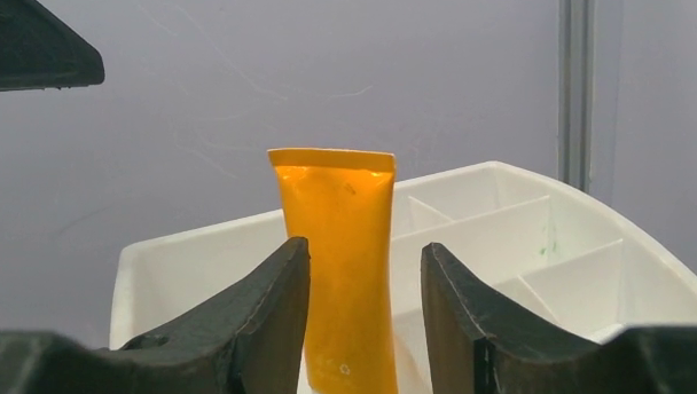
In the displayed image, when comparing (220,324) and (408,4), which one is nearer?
(220,324)

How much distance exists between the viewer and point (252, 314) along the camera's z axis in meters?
0.089

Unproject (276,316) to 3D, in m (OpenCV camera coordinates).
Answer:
(-0.014, 0.024, 0.100)

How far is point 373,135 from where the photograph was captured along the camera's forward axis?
1.823 ft

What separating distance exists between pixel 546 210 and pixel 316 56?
318 mm

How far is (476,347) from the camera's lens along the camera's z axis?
0.233 feet

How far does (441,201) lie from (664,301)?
0.434ft

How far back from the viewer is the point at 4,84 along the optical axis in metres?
0.170

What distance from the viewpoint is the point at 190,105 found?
0.480 m

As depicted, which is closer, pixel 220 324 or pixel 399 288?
pixel 220 324

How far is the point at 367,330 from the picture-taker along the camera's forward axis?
0.509 ft

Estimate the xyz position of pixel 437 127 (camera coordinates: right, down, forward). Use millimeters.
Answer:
(106, -82, 583)

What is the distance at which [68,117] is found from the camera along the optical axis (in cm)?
44.7

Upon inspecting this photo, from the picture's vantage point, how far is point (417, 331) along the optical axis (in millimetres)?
213

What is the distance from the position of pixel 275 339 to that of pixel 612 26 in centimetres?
62.6

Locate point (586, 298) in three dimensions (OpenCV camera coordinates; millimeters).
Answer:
(110, 47, 224)

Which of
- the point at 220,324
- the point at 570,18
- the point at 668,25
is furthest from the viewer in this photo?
the point at 570,18

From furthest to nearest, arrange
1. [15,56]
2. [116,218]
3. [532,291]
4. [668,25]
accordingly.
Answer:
[668,25] > [116,218] > [532,291] > [15,56]

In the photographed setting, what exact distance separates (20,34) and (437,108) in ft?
1.511

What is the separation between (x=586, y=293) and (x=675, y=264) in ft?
0.130

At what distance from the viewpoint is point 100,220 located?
476 millimetres

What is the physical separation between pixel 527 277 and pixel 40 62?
0.208m

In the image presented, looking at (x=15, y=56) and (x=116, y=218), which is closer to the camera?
(x=15, y=56)
